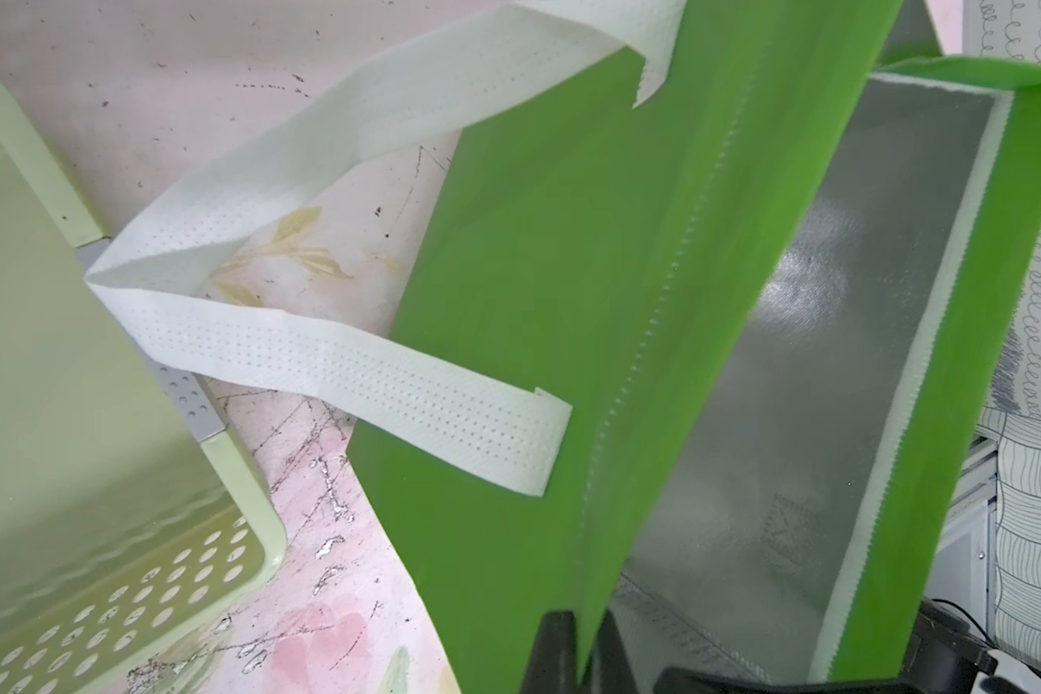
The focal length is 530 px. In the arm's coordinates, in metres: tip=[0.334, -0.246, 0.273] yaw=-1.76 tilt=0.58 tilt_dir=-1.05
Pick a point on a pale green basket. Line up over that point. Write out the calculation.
Pale green basket: at (52, 516)
Going straight down, the gripper lands at: (524, 572)
Error right in the image ≈ -0.162 m
Error up in the image ≈ -0.048 m (measured in the arm's xy plane; from this camera angle, the point appears above the landing spot)
Image right, in the arm's axes = (cos(yaw), sin(yaw)) = (cos(-1.76), sin(-1.76)) = (-0.188, -0.982)
Image up, in the arm's axes = (-sin(yaw), cos(yaw)) = (0.982, -0.188)
Move = error right × image right + error up × image up = -0.162 × (-0.188, -0.982) + (-0.048) × (0.982, -0.188) = (-0.017, 0.168) m
New position = tip + move = (0.334, -0.246) + (-0.017, 0.168) = (0.317, -0.078) m
Distance to move = √((-0.017)² + 0.168²) = 0.169 m
Lined up already (within 0.02 m)? 0.169 ≥ 0.02, so no
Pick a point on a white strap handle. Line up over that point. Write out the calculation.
White strap handle: at (435, 408)
Going straight down, the gripper lands at: (524, 572)
Error right in the image ≈ -0.014 m
Error up in the image ≈ 0.031 m
Image right, in the arm's axes = (cos(yaw), sin(yaw)) = (cos(-1.76), sin(-1.76)) = (-0.188, -0.982)
Image up, in the arm's axes = (-sin(yaw), cos(yaw)) = (0.982, -0.188)
Move = error right × image right + error up × image up = -0.014 × (-0.188, -0.982) + 0.031 × (0.982, -0.188) = (0.033, 0.008) m
New position = tip + move = (0.334, -0.246) + (0.033, 0.008) = (0.367, -0.238) m
Distance to move = √(0.033² + 0.008²) = 0.034 m
Lined up already (within 0.02 m)? 0.034 ≥ 0.02, so no
